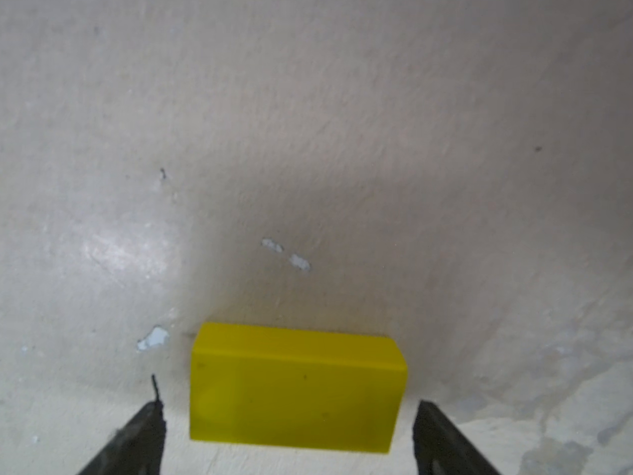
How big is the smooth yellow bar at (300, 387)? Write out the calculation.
Real size: about 6.0 cm
Edge pixels: (190, 380), (402, 395)
Size in the image = sqrt((402 - 190)^2 + (395 - 380)^2) = 213 px
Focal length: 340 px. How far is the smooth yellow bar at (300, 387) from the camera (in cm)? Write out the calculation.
Distance = focal length * real size / size in the image = 340 * 6.0 / 213 = 9.6 cm
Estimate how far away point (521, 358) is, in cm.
11.1
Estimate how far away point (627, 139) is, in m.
0.09
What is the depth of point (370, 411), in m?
0.10
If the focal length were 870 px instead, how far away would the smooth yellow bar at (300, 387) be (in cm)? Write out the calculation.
Distance = focal length * real size / size in the image = 870 * 6.0 / 213 = 24.5 cm
